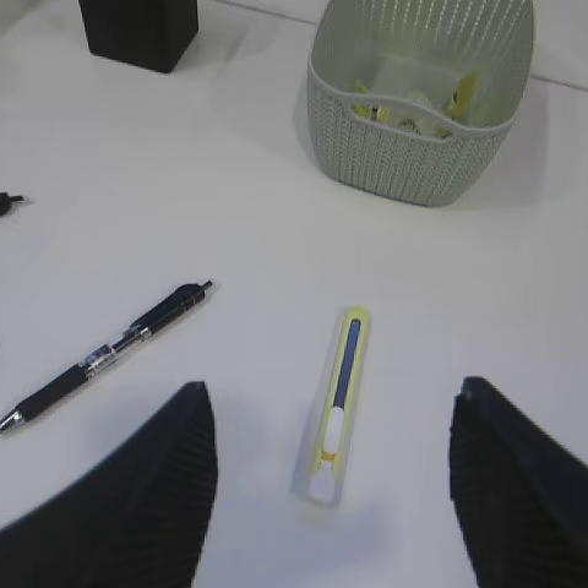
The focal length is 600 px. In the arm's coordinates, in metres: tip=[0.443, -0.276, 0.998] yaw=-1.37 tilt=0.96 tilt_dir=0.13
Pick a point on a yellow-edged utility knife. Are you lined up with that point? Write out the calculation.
Yellow-edged utility knife: pixel (337, 397)
Spot straight below the gripper: (276, 537)
Offset right in the image ≈ 0.034 m
Offset up in the image ≈ 0.076 m
Image right, in the arm's axes = (cos(yaw), sin(yaw)) = (cos(-1.37), sin(-1.37)) = (0.199, -0.980)
Image up, in the arm's axes = (-sin(yaw), cos(yaw)) = (0.980, 0.199)
Move = offset right × image right + offset up × image up = 0.034 × (0.199, -0.980) + 0.076 × (0.980, 0.199) = (0.081, -0.018) m
Target = tip + move = (0.443, -0.276) + (0.081, -0.018) = (0.524, -0.294) m
Distance to move = √(0.081² + (-0.018)²) = 0.083 m
Lined up (within 0.02 m)? 0.083 ≥ 0.02, so no
